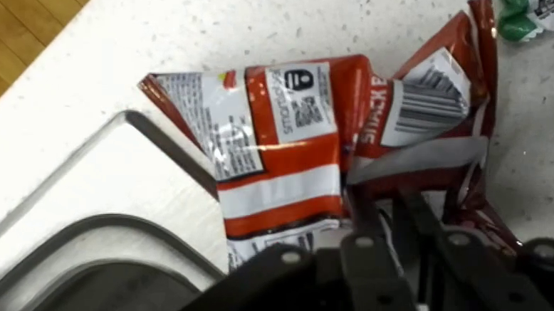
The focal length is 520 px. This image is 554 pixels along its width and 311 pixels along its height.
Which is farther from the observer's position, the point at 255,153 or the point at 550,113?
the point at 550,113

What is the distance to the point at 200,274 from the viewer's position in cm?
25.7

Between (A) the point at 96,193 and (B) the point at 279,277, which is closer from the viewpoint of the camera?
(B) the point at 279,277

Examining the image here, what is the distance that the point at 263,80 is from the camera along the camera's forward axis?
186 millimetres

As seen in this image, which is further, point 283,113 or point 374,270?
point 283,113

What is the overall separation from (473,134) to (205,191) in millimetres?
123

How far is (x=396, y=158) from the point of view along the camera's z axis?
7.40 inches

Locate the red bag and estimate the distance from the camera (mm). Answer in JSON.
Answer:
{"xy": [320, 148], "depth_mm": 181}

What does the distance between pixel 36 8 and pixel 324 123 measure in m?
1.101

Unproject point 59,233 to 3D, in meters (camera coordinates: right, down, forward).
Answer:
(-0.105, 0.037, 0.253)

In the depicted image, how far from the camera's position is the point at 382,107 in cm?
17.7

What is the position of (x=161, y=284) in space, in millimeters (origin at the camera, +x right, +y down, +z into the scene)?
(-58, 65, 262)

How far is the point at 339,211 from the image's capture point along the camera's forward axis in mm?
186

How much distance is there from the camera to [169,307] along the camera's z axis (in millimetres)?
265

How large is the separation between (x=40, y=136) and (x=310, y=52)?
132 millimetres

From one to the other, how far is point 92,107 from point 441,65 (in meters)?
0.156

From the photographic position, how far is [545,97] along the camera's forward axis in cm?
23.0

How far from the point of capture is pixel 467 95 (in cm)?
17.8
